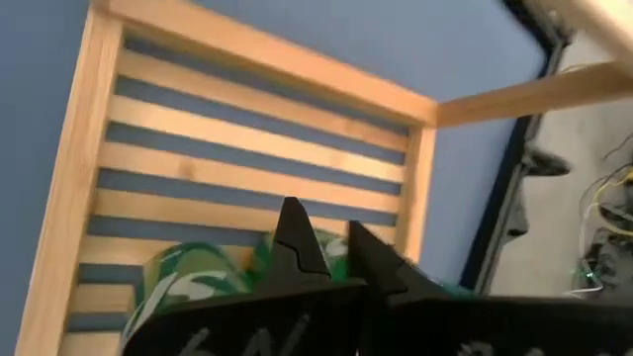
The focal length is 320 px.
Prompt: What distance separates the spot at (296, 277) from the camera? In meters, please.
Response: 0.07 m

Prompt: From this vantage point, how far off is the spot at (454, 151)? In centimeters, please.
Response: 32 cm

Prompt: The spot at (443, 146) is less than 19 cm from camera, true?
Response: nope

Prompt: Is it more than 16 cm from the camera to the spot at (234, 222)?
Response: yep

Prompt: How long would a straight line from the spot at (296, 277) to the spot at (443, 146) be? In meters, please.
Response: 0.27 m

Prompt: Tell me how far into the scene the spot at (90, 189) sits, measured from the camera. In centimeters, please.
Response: 17 cm

